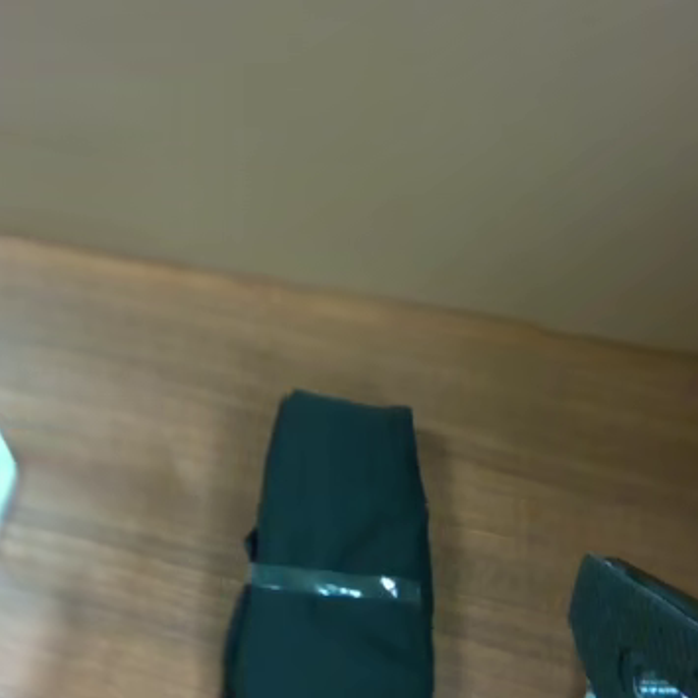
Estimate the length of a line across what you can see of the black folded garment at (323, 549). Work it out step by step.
Real size ≈ 10.9 cm
Edges: (248, 549), (429, 549)
Size in pixels = 429 − 248 = 181 px
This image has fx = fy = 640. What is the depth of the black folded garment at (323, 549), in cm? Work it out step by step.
Distance = focal length × real size ÷ size in pixels = 640 × 10.9 ÷ 181 = 38.5 cm
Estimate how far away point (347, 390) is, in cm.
49.4
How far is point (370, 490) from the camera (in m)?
0.393
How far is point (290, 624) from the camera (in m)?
0.354
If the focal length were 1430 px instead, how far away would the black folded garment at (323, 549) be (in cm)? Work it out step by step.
Distance = focal length × real size ÷ size in pixels = 1430 × 10.9 ÷ 181 = 86.1 cm
